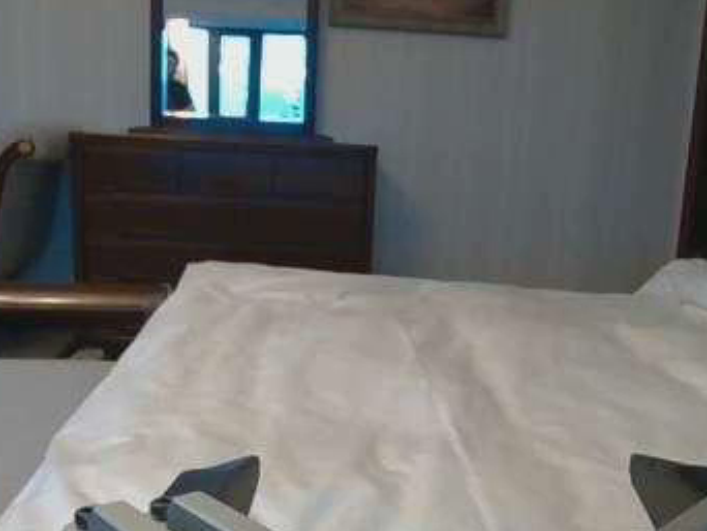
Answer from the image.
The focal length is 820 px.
- Which is farther from the spot the photo was taken from, the spot at pixel 629,201 or the spot at pixel 224,153?
- the spot at pixel 629,201
- Distance of the spot at pixel 687,205 from the lens (m)?
- 3.78 m
- Does the gap between the lens and the spot at pixel 538,279 exceed 7 m? (Y/N)
- N
- Depth of the spot at pixel 464,494 from the viewer (m)?
- 0.71 m
- I need the actual distance from the spot at pixel 687,205 to the spot at pixel 629,201, not the on-screen one. Give it in m.
- 0.27 m
- Looking at this photo, what's the depth of the spot at pixel 490,230 (m)?
- 3.81 m
- Let me know the depth of the spot at pixel 583,325. Give it in m.
- 1.41 m
